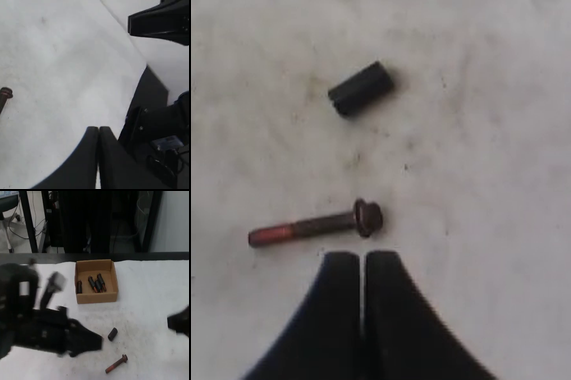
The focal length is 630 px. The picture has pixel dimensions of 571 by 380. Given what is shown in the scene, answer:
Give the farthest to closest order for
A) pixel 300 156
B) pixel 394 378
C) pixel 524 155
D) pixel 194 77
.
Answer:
pixel 194 77, pixel 300 156, pixel 524 155, pixel 394 378

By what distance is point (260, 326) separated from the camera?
12.88 inches

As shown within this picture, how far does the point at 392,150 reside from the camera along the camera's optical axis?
0.331 m

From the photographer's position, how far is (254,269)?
0.337 meters

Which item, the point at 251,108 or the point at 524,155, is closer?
the point at 524,155

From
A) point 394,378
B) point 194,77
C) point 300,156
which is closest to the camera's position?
point 394,378

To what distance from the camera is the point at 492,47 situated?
329mm

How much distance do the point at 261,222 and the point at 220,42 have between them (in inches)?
4.85

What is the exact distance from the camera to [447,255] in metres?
0.307

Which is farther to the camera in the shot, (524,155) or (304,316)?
(524,155)

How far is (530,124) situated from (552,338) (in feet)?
0.328

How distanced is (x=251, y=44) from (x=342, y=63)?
0.065 meters

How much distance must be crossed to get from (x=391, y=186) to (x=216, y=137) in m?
0.115

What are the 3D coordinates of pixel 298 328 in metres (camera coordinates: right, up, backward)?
(-0.012, -0.019, -0.090)

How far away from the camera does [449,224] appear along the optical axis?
0.311 metres

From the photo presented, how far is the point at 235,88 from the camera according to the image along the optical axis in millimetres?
373

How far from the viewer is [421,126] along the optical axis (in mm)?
329

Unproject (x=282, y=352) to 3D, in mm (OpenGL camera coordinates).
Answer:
(-13, -21, -84)

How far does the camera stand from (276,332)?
32.4cm

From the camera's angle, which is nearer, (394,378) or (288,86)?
(394,378)

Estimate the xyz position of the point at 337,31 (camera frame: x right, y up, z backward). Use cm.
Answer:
(-2.6, 9.3, -36.2)

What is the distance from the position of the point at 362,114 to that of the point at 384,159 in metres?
0.030
